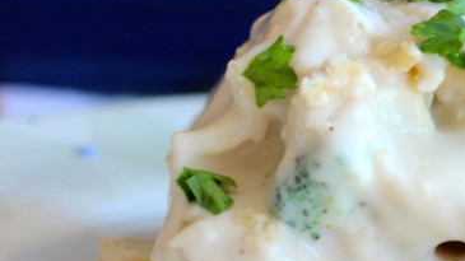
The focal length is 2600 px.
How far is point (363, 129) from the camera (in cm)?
37.1
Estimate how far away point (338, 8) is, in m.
0.383
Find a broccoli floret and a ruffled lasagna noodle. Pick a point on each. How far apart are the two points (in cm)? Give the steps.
Broccoli floret: at (306, 200), depth ≈ 37.0 cm
Ruffled lasagna noodle: at (452, 205), depth ≈ 37.2 cm
Gap in the image plane ≈ 2.1 cm
Depth gap = 37.2 - 37.0 = 0.2 cm
Total distance = √(gap in the image plane² + depth gap²) = √(2.1² + 0.2²) = 2.1 cm
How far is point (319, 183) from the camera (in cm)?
37.0
